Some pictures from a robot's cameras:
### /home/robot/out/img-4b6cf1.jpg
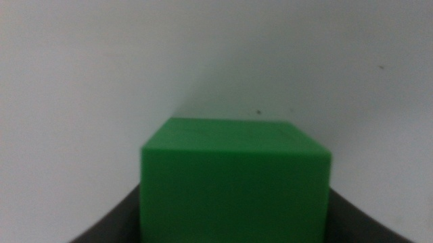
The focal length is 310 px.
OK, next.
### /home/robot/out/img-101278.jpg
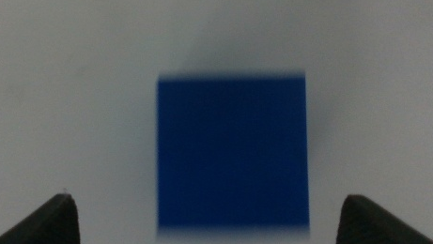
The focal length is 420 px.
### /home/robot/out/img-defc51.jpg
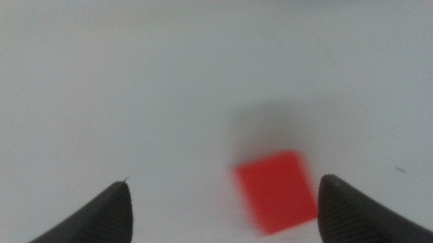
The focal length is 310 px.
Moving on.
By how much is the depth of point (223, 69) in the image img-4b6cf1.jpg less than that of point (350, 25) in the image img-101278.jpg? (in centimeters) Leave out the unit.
5.8
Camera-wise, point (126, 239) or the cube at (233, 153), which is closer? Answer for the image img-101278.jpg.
cube at (233, 153)
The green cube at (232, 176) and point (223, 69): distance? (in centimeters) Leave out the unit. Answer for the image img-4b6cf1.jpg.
5.9
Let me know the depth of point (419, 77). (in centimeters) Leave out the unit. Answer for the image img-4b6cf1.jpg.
13.6
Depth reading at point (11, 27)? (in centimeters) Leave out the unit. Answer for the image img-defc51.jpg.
28.0
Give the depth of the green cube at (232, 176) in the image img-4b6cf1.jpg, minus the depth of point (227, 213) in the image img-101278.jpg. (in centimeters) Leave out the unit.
-4.8
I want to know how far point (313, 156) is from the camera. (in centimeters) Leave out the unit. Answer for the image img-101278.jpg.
19.0
